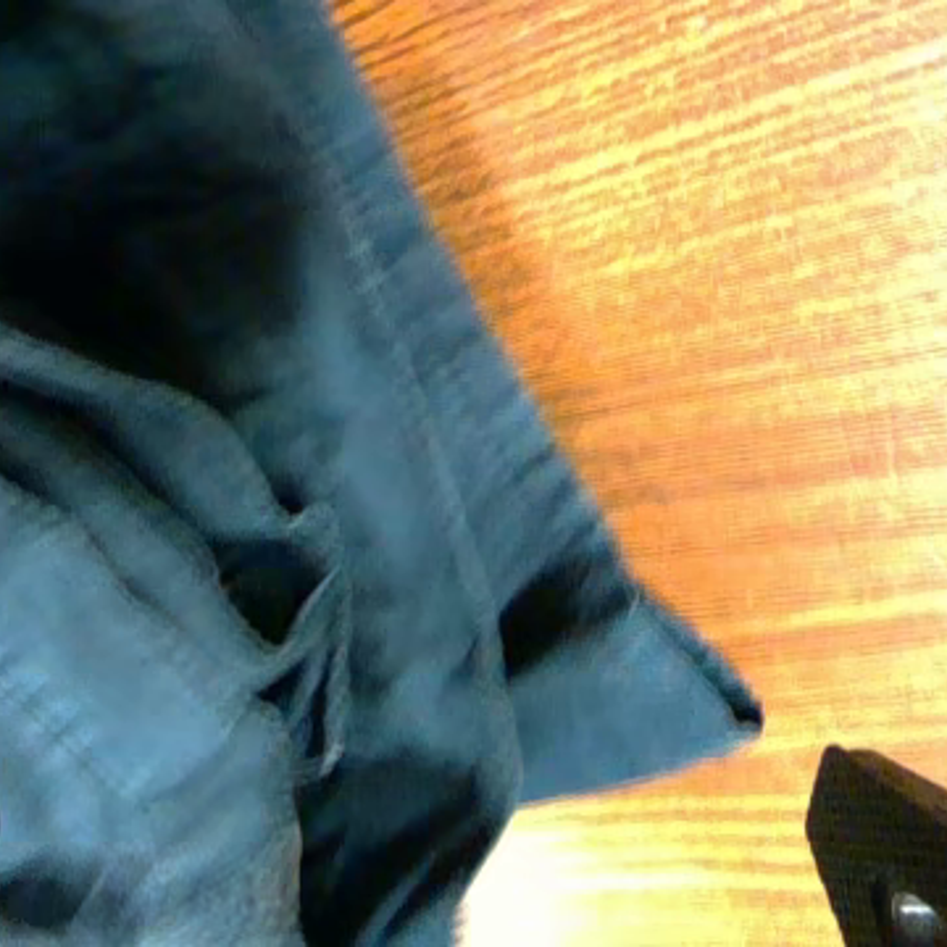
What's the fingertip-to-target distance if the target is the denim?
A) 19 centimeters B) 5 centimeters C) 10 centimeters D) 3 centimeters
C

